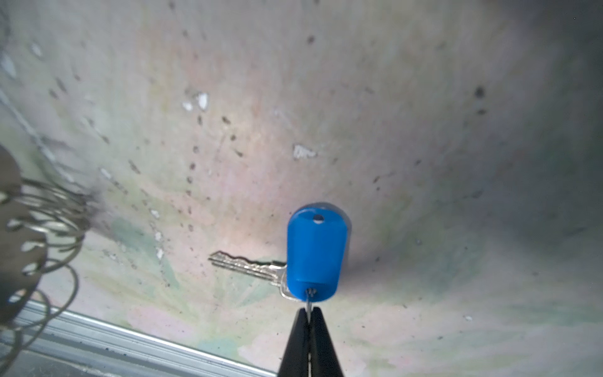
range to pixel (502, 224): 2.7 in
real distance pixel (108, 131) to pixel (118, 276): 3.4 in
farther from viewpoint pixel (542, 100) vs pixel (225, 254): pixel (225, 254)
